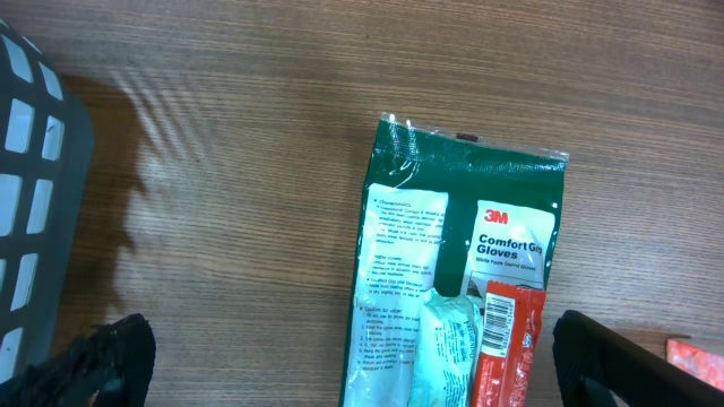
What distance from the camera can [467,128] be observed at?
25.8cm

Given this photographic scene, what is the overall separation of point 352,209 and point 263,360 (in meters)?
0.11

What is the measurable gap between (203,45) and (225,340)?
0.19 m

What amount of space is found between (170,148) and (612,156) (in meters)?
0.31

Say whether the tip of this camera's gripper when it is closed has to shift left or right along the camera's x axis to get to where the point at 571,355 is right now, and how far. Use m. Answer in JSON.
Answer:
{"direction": "right", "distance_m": 0.046}

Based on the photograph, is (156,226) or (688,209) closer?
(156,226)

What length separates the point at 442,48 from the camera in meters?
0.26

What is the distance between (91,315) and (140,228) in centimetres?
6.0

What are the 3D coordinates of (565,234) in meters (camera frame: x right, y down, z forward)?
(0.144, 0.022, 0.262)

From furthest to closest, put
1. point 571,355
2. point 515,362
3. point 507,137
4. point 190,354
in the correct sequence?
point 507,137
point 190,354
point 515,362
point 571,355

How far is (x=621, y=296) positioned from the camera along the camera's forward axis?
0.27m

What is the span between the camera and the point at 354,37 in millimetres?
251

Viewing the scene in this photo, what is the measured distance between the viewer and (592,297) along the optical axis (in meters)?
0.26

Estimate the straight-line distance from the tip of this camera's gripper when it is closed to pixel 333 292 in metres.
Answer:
0.15

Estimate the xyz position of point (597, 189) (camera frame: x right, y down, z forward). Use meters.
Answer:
(0.171, -0.011, 0.267)

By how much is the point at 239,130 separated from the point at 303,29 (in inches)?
3.20

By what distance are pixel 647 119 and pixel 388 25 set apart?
0.680ft

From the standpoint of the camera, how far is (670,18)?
0.28m

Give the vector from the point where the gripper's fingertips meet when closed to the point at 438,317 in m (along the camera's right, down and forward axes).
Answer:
(0.043, 0.030, 0.112)

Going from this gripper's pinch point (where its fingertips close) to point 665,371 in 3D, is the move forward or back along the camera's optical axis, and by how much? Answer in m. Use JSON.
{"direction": "back", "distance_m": 0.036}

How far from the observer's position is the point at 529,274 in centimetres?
24.1

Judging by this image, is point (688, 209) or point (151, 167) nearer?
point (151, 167)

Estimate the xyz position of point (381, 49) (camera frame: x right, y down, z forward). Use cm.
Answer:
(1.2, -10.7, 25.3)

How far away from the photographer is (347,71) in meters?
0.25

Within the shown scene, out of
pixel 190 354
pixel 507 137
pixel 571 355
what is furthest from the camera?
pixel 507 137

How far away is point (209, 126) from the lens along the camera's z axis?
238mm
